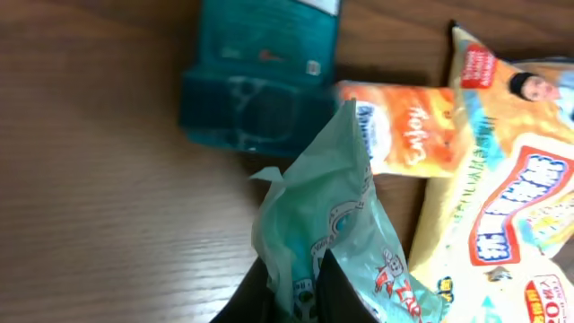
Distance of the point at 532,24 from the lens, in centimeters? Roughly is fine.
Approximately 20 cm.
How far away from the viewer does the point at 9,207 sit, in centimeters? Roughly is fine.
Roughly 14 cm from the viewpoint.
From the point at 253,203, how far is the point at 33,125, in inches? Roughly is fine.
Roughly 5 in in a straight line.
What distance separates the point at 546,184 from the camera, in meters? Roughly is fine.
Close to 0.17 m.
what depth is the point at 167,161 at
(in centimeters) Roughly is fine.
16 cm.
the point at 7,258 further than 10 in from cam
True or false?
false
